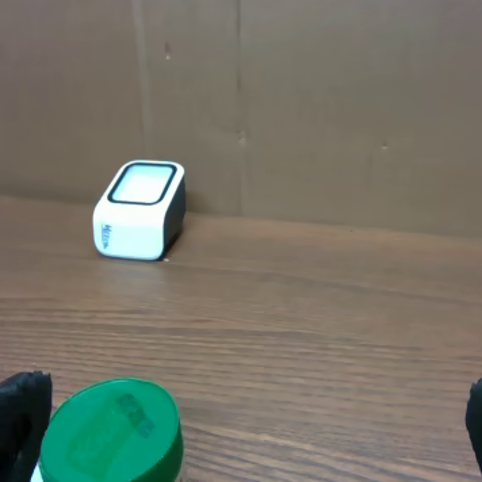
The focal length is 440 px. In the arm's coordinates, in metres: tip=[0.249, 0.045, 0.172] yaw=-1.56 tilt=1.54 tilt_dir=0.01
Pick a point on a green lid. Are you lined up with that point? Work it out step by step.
Green lid: pixel (111, 440)
Where the gripper would land if lowered straight down: below the picture
Error right in the picture ≈ -0.069 m
Error up in the picture ≈ 0.071 m
Picture right, in the arm's axes = (cos(yaw), sin(yaw)) = (cos(-1.56), sin(-1.56)) = (0.011, -1.000)
Picture up, in the arm's axes = (-sin(yaw), cos(yaw)) = (1.000, 0.011)
Move = error right · picture right + error up · picture up = -0.069 · (0.011, -1.000) + 0.071 · (1.000, 0.011) = (0.070, 0.070) m
Target = tip + move = (0.249, 0.045) + (0.070, 0.070) = (0.319, 0.115) m
Distance to move = √(0.070² + 0.070²) = 0.099 m
Lined up (within 0.02 m)? 0.099 ≥ 0.02, so no
